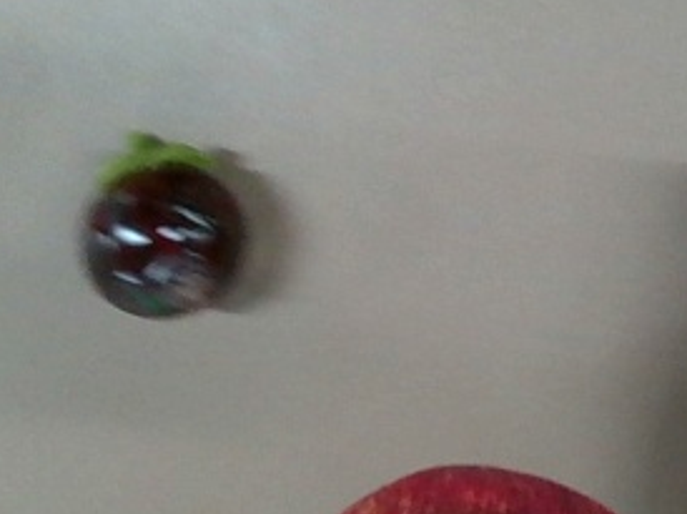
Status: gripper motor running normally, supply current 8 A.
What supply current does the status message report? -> The status message reports a supply current of 8 A.
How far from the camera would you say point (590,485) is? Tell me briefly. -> Approximately 40.0cm.
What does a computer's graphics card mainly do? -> It mainly produces the images that are shown on the screen.
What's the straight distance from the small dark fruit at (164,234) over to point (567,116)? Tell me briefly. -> Estimated: 15.7cm.
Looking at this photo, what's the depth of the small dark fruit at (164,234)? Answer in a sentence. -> It's about 37.0cm away.
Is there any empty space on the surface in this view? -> Yes, much of the surface is empty.
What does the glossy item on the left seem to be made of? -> It seems to be made of shiny, smooth plastic.
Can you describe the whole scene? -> A glossy, dark round object with a bright green top sits on a plain, pale grey surface. Part of a rounded red object shows at the bottom edge, and the right side of the view is shadowed. The picture is a little blurry.
